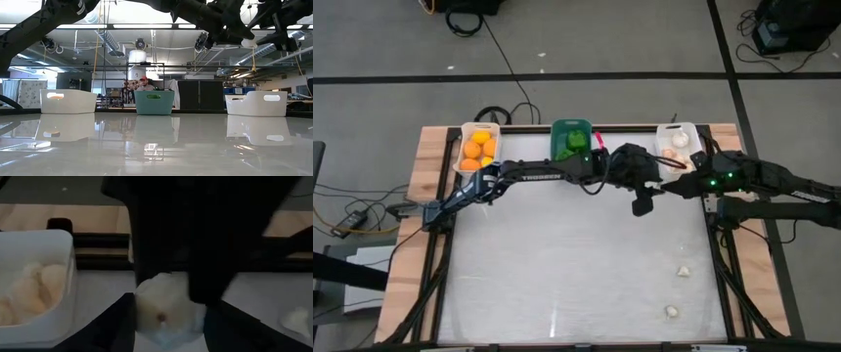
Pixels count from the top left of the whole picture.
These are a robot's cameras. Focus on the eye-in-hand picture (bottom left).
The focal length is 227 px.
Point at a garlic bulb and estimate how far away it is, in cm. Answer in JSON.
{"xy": [163, 312], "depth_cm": 10.2}
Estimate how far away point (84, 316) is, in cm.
33.1
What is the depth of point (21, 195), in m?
1.963
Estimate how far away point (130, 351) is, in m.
0.089
